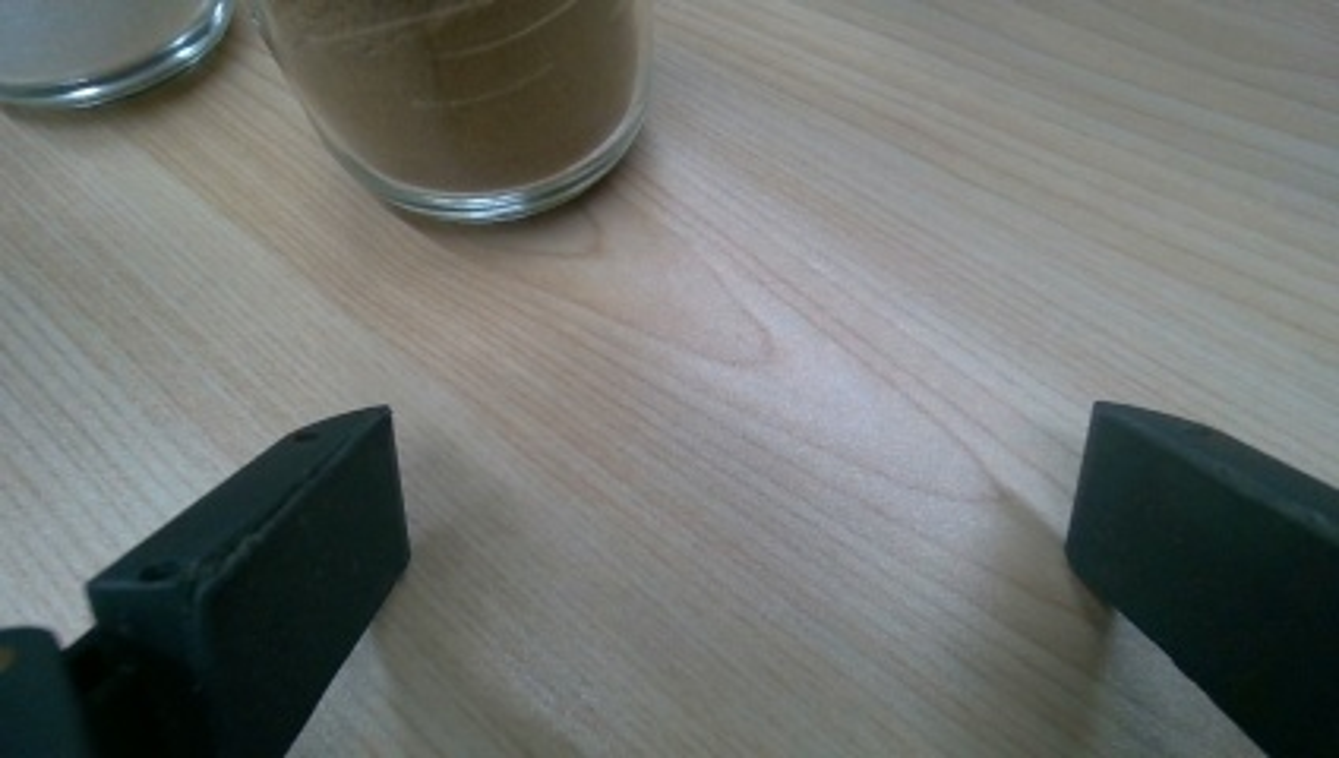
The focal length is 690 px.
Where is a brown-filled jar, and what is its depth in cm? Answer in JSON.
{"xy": [475, 96], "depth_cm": 8.6}
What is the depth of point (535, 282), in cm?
10.5
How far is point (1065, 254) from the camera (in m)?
0.11
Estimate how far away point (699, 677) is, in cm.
7.9
